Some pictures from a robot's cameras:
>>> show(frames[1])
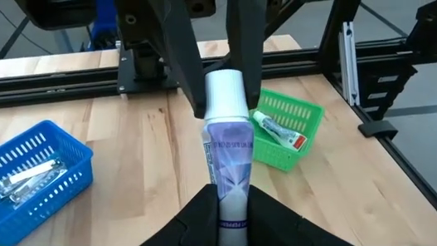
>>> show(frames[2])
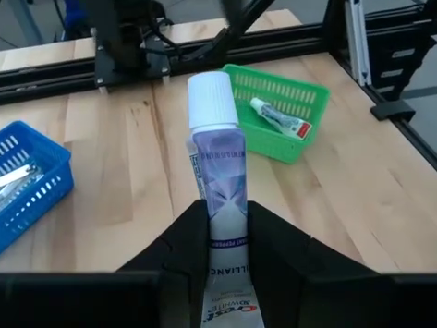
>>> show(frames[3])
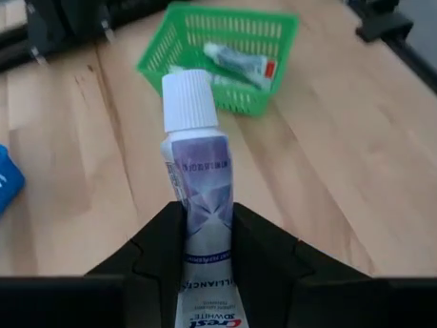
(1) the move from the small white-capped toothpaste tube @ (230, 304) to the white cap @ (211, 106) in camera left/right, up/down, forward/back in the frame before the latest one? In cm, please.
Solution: left 0.6 cm / up 6.2 cm / forward 0.1 cm
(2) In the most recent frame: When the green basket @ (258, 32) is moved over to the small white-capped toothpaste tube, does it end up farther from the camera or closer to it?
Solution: closer
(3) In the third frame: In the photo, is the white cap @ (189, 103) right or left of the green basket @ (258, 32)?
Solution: left
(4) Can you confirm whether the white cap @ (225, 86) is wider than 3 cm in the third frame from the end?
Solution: no
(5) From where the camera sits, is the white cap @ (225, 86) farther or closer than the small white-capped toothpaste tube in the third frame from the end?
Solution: closer
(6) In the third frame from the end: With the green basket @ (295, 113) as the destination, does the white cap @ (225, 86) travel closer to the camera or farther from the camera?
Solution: farther
